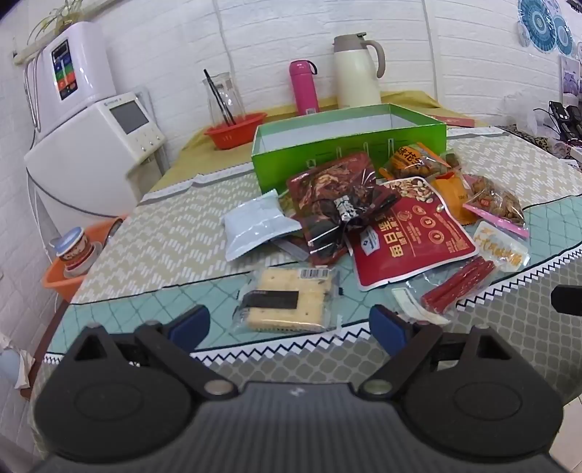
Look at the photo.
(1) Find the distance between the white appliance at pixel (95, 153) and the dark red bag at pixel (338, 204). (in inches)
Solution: 27.5 in
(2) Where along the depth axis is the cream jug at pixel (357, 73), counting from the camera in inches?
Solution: 24.9 in
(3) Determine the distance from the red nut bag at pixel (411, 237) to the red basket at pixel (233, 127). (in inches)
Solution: 21.9 in
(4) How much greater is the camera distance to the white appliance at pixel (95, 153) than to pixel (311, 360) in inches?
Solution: 15.1 in
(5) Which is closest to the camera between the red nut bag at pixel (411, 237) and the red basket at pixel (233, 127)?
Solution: the red nut bag
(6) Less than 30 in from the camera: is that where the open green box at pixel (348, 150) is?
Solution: yes
